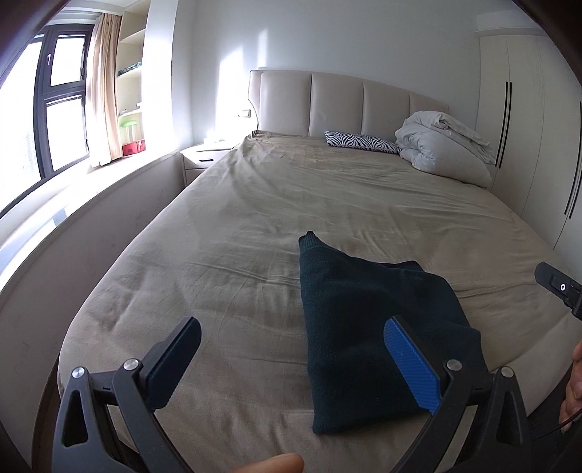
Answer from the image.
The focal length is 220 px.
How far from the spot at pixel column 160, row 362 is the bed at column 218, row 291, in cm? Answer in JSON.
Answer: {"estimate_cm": 28.1}
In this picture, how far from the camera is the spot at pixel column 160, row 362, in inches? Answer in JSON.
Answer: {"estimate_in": 2.7}
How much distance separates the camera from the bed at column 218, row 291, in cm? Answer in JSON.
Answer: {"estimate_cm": 34.2}
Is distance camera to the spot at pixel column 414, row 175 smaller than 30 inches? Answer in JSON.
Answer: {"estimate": false}
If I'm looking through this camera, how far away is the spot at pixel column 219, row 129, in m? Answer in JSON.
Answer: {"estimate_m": 2.059}
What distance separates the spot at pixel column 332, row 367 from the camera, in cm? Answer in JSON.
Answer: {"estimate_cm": 20.4}
